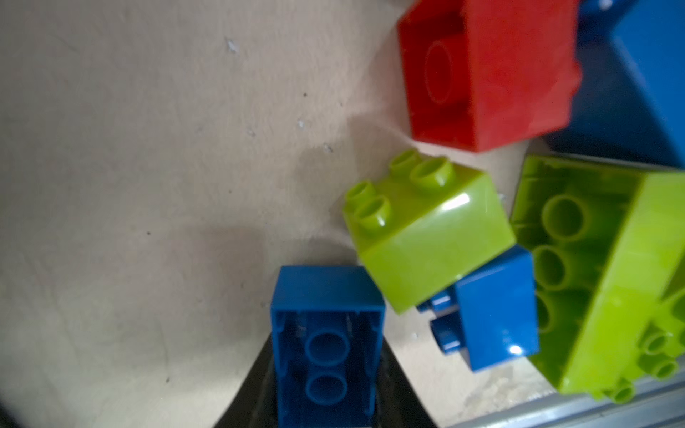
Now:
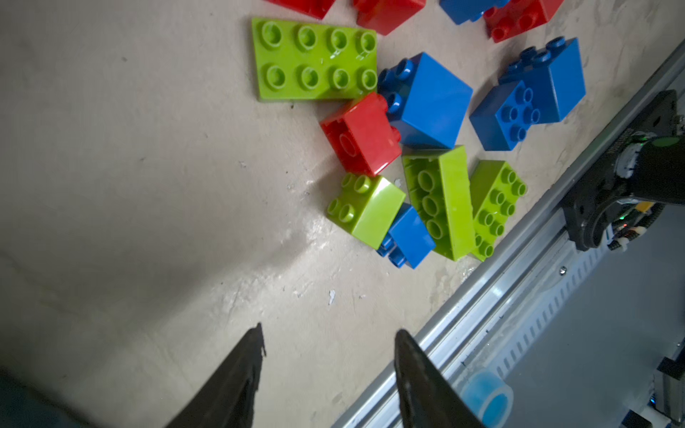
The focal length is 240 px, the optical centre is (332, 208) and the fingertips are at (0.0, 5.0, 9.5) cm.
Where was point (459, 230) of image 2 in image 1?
[600, 342]
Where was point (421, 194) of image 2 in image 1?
[536, 239]
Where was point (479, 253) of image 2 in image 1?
[604, 392]
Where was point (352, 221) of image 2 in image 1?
[379, 233]
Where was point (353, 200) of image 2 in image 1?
[397, 194]
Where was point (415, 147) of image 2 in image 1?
[566, 146]
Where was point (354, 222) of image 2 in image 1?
[384, 235]
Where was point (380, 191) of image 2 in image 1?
[467, 203]
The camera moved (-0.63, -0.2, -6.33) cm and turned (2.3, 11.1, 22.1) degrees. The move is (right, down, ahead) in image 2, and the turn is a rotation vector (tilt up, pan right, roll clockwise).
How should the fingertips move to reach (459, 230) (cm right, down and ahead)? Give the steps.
Same point in image 1: (600, 342)
Lens distortion: small
With the camera's turn undone = (600, 342) rotated by (-2.3, -11.1, -22.1) degrees = (541, 244)
Disparity in x = 541 - 459 = 82 px
Pixels from centre = 541 - 332 = 209 px
Depth = (focal length * move right - pixels from centre * move ahead) / disparity = (240 * (-0.63) - 209 * (-6.33)) / 82 = (-151.2 - (-1322.97)) / 82 = 1171.77 / 82 = 14.3 cm
Right of the camera = (x - centre x) * depth / focal length = (459 - 332) * 14.3 / 240 = 7.6 cm
Down from the camera = (y - centre y) * depth / focal length = (230 - 208) * 14.3 / 240 = 1.3 cm
From the fingertips = (right, down, depth) - fingertips = (7.6, 1.3, 14.3) - (0.0, 5.0, 9.5) = (7.6, -3.7, 4.8) cm
Is that point where the fingertips would close? no
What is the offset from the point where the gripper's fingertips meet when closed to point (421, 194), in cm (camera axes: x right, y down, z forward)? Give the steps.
Same point in image 1: (536, 239)
Lens distortion: small
With the camera's turn undone = (536, 239) rotated by (-2.3, -11.1, -22.1) degrees = (466, 183)
Disparity in x = 466 - 421 = 45 px
Pixels from centre = 466 - 332 = 134 px
Depth = (focal length * move right - pixels from centre * move ahead) / disparity = (240 * (-0.63) - 134 * (-6.33)) / 45 = (-151.2 - (-848.22)) / 45 = 697.02 / 45 = 15.5 cm
Right of the camera = (x - centre x) * depth / focal length = (421 - 332) * 15.5 / 240 = 5.7 cm
Down from the camera = (y - centre y) * depth / focal length = (194 - 208) * 15.5 / 240 = -0.9 cm
From the fingertips = (right, down, depth) - fingertips = (5.7, -0.9, 15.5) - (0.0, 5.0, 9.5) = (5.7, -5.9, 6.0) cm
Is that point where the fingertips would close? no
